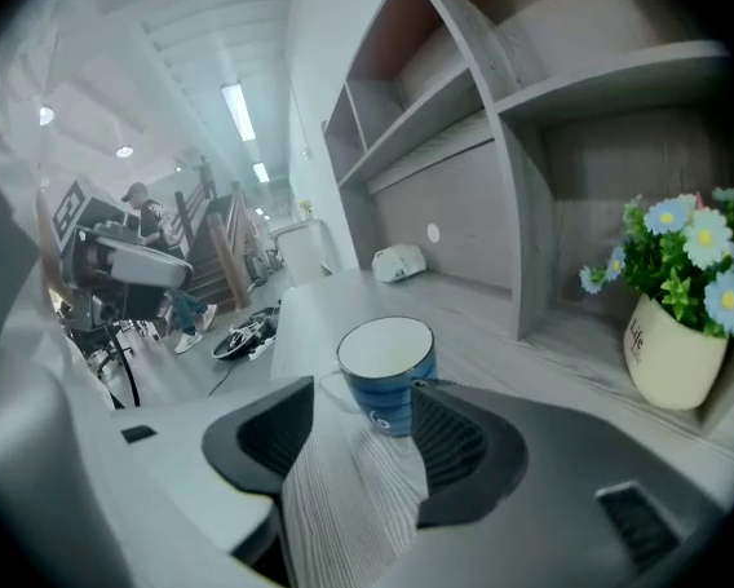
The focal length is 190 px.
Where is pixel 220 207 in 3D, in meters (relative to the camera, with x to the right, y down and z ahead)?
(-2.947, -1.714, 3.119)

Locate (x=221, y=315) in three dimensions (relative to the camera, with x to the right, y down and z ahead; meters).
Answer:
(-1.905, 0.313, 2.199)

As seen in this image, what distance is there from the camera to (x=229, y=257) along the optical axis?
2077 mm

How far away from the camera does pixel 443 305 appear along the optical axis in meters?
0.37

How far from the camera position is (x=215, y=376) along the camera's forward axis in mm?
1018

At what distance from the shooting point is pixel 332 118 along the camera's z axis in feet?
1.61

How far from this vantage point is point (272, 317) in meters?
1.38

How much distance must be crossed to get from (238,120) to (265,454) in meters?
2.79

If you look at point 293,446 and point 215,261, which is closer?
point 293,446

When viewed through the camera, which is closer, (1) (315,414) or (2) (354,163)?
(1) (315,414)

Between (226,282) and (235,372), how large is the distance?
2002 mm

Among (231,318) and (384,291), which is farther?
(231,318)

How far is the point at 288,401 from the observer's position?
0.07 m

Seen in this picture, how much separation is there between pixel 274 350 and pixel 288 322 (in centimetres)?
12.1

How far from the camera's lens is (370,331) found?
0.561ft

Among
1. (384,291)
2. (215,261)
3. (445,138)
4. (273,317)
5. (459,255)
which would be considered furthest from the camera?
(215,261)

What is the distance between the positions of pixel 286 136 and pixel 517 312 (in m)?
3.37

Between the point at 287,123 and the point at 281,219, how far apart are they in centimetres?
190.2

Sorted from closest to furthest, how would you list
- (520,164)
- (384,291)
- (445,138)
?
(520,164), (445,138), (384,291)

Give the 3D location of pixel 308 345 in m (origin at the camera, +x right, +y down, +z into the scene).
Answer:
(-0.110, 0.098, 0.354)

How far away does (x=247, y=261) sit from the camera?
10.059 feet

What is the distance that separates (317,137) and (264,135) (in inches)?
82.17

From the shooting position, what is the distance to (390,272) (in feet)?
1.82
